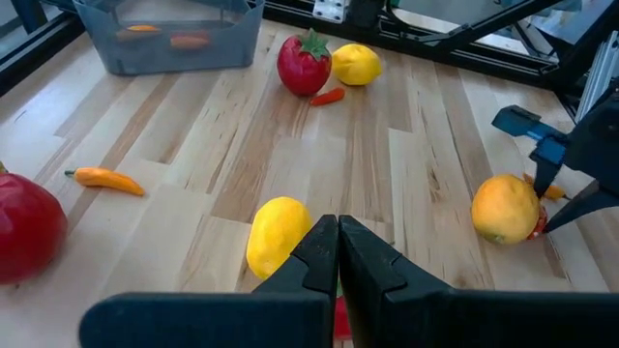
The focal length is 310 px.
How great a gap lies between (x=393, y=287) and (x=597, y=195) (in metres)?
0.333

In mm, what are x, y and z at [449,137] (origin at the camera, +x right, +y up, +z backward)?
(179, 51, -406)

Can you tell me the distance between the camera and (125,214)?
259 mm

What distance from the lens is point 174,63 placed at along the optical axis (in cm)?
37.2

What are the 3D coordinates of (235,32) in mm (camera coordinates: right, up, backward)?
(-90, 172, -372)

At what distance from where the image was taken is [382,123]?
1.309 ft

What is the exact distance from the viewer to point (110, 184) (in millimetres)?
266

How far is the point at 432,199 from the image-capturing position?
1.097 ft

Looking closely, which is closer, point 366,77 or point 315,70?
point 315,70

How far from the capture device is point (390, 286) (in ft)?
0.195

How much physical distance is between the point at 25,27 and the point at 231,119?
0.328 metres

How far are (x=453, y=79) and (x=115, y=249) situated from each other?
1.663 feet

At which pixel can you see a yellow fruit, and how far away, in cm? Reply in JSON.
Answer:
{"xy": [277, 236], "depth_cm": 22.5}

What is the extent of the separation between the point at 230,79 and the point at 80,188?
208mm

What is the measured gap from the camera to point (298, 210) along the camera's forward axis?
0.800 ft

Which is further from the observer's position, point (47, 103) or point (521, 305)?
point (47, 103)

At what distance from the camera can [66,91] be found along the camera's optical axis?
33.0 centimetres

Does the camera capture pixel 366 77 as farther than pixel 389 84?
No
